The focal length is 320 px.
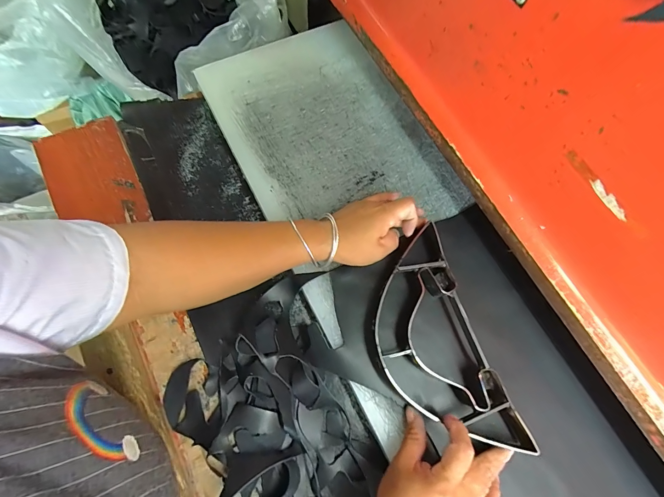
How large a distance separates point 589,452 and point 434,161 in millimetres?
398

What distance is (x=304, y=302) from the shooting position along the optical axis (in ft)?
1.392

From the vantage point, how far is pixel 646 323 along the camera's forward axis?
0.289m

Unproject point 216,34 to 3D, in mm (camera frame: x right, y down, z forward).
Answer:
(-180, -333, 496)

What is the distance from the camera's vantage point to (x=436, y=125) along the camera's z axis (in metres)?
0.401

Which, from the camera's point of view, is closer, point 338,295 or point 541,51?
point 541,51

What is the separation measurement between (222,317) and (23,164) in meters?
1.135

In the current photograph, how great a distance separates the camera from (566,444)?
1.194 ft

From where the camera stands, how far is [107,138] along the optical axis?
444 mm

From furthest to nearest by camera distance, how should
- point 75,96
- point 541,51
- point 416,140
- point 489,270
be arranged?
point 75,96 > point 416,140 > point 489,270 > point 541,51

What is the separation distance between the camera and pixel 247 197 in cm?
46.3

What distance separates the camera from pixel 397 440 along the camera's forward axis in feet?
1.152

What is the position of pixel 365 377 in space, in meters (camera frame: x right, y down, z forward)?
(0.039, 0.151, 0.374)

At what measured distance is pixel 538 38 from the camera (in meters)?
0.272

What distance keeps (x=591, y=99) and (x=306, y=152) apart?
0.319 metres

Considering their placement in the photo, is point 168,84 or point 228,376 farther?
point 168,84

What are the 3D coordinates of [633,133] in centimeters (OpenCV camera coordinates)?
(22.6, -8.6, 24.0)

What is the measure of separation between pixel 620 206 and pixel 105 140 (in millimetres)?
598

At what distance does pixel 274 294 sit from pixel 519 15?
37.6 cm

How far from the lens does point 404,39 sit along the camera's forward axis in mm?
412

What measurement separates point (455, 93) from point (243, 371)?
41.0 centimetres

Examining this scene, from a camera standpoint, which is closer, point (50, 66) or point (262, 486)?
point (262, 486)

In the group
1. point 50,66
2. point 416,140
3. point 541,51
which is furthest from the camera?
point 50,66
